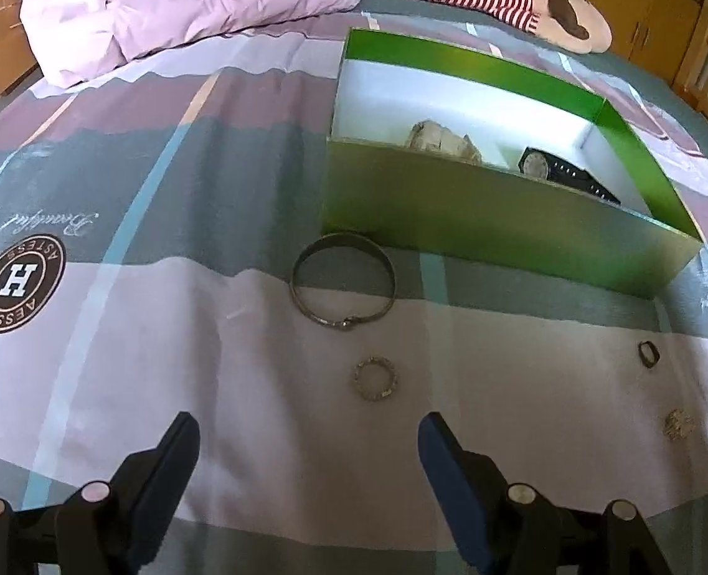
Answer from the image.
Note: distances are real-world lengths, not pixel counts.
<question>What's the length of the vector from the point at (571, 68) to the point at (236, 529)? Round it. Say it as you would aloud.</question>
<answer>eighty-six centimetres</answer>
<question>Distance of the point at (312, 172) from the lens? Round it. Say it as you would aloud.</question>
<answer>twenty-seven centimetres</answer>
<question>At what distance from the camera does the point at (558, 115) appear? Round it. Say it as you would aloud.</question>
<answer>thirty-three centimetres</answer>
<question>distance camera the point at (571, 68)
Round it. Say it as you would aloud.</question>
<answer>fifty-eight centimetres</answer>
